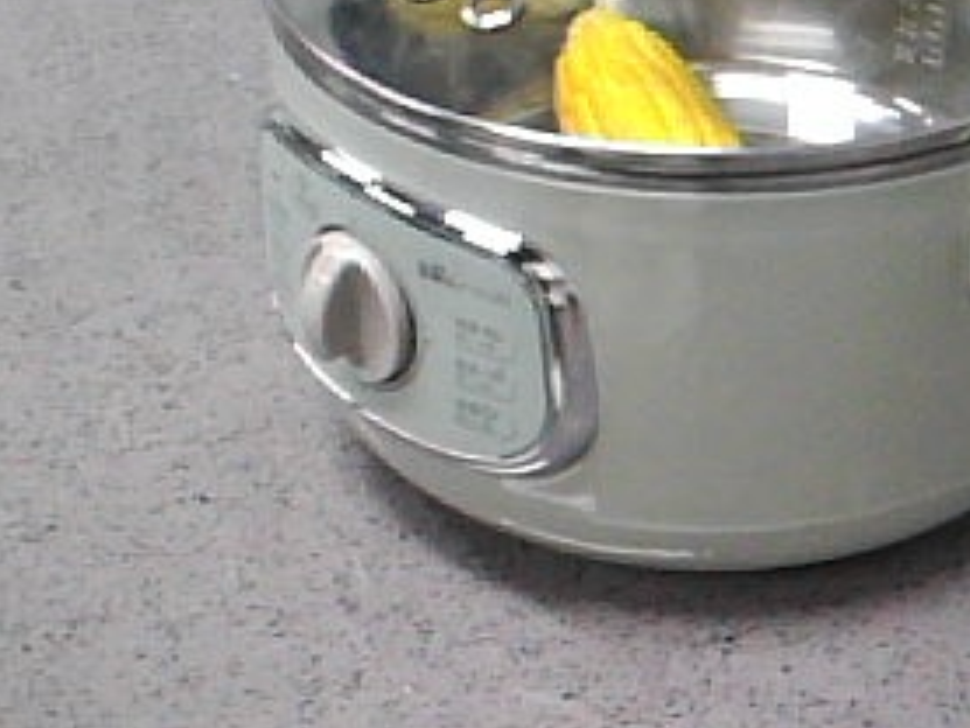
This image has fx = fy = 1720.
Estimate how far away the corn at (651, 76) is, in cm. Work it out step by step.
True span ~ 4.7 cm
Endpoints: (554, 66), (707, 82)
Span in the image = sqrt((707 - 554)**2 + (82 - 66)**2) = 154 px
Depth = focal length * true span / span in the image = 1720 * 4.7 / 154 = 52.5 cm
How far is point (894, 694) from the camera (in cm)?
44.0
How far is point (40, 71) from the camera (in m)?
0.696
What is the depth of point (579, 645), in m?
0.453
